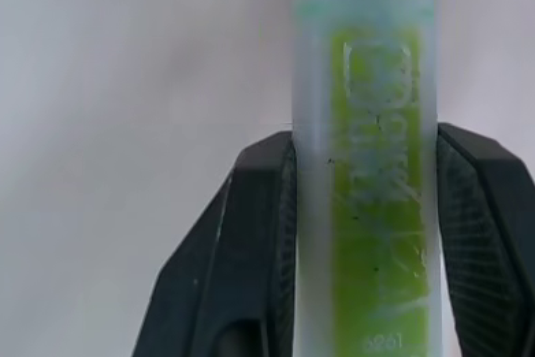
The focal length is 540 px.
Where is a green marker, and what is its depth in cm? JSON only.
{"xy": [366, 92], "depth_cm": 8.9}
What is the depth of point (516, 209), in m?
0.067
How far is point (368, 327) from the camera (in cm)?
8.9
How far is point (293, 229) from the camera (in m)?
0.083
